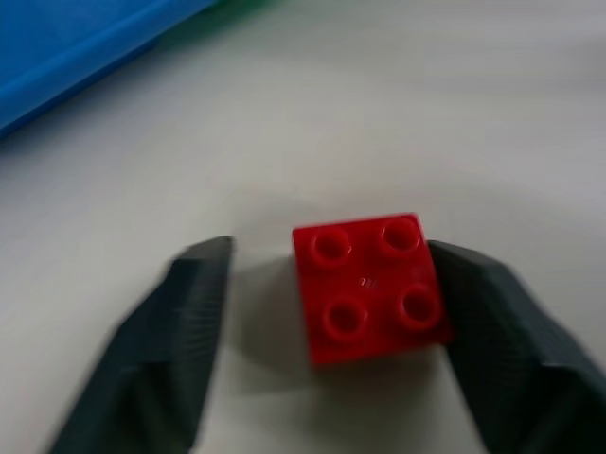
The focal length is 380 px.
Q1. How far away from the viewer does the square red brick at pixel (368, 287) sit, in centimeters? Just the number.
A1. 8.7

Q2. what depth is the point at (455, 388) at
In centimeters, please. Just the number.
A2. 9.1

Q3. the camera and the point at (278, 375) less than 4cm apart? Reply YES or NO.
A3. NO

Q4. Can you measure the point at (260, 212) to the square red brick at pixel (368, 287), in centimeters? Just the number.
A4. 4.6

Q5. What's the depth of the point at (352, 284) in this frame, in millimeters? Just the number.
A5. 87

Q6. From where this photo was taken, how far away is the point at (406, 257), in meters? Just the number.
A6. 0.088

